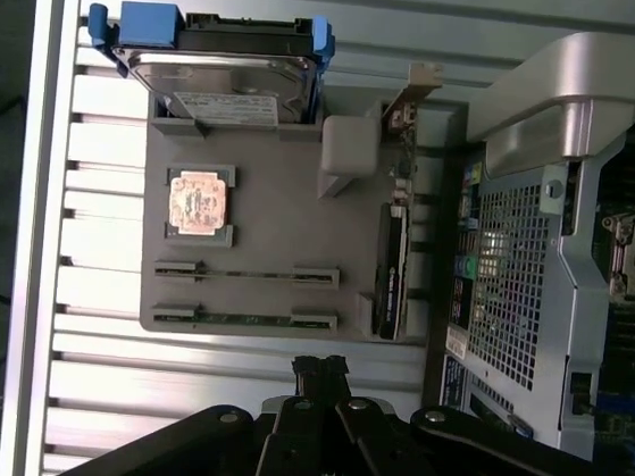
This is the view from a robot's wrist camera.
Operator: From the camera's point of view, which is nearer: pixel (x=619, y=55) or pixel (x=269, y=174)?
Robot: Pixel (x=619, y=55).
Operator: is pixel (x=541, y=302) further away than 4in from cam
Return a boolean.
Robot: True
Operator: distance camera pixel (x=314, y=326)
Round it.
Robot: About 14in.
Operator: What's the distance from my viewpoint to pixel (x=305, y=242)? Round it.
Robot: About 14in.
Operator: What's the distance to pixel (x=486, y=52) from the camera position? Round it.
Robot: About 15in.
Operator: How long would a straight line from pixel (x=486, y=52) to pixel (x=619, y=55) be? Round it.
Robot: About 7in.
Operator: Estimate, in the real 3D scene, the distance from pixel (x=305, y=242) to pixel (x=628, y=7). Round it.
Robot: About 13in.
